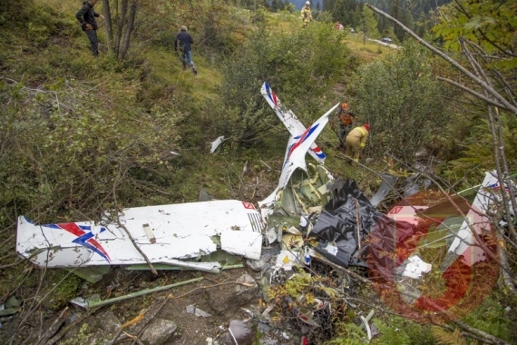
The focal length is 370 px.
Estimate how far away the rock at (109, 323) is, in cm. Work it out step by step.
Opposite edges: (101, 313), (114, 336)
Actual span ≈ 30.5 cm
Span in pixels = √((114 − 101)² + (336 − 313)²) = 26 px
Depth = focal length × actual span ÷ span in pixels = 370 × 30.5 ÷ 26 = 434.0 cm
